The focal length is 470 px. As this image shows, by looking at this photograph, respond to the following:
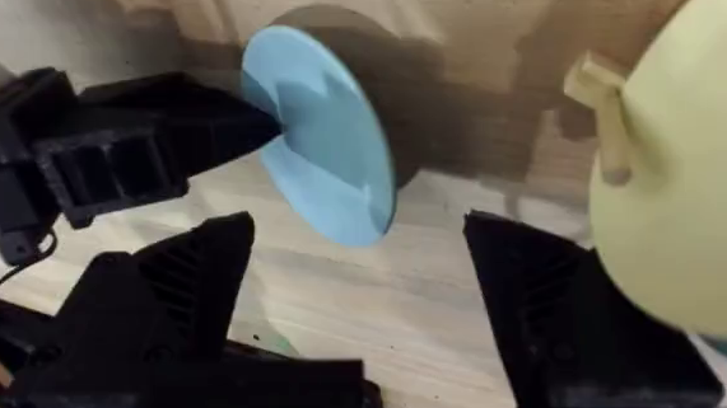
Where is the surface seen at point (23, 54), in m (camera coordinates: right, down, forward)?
(-0.229, -0.101, 0.306)

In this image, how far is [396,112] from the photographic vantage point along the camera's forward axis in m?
0.234

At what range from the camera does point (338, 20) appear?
21.4cm

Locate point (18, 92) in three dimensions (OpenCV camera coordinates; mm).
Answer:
(-149, -48, 197)

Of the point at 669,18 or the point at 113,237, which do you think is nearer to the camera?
the point at 669,18

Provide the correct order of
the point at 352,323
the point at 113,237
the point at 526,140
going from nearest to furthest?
1. the point at 526,140
2. the point at 352,323
3. the point at 113,237

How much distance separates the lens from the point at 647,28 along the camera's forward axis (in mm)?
173

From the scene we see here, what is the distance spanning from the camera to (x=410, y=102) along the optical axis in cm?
22.7

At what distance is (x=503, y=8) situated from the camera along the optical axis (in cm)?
18.6

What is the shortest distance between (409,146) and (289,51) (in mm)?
79

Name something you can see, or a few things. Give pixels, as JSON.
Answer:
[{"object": "cream plate", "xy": [688, 159]}]

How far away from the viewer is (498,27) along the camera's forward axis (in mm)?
192

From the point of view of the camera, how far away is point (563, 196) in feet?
0.758

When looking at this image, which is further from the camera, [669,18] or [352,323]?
[352,323]

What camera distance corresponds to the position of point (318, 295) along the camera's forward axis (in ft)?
1.183

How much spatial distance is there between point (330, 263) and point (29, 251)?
0.180 meters

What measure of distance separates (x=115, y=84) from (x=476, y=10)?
19.4 centimetres

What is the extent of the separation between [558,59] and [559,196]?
0.071 meters
